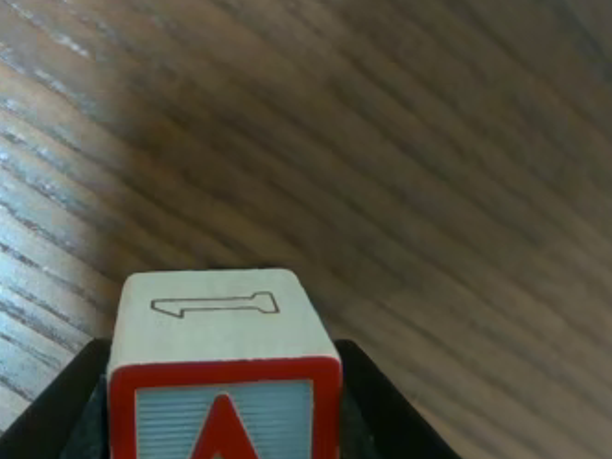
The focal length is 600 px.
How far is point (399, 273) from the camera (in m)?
0.113
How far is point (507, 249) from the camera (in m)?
0.115
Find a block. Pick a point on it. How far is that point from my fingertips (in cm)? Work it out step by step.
Where the fingertips would meet: at (212, 371), depth ≈ 9.5 cm
Block: at (223, 367), depth ≈ 7.5 cm
Forward = object depth - fingertip depth = 7.5 - 9.5 = -2.0 cm
Right of the fingertips ≈ 0.2 cm
Down from the fingertips ≈ -0.8 cm
Straight-line distance = √(forward² + right² + down²) = √((-2.0)² + 0.2² + (-0.8)²) = 2.2 cm
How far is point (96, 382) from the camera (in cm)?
7.7
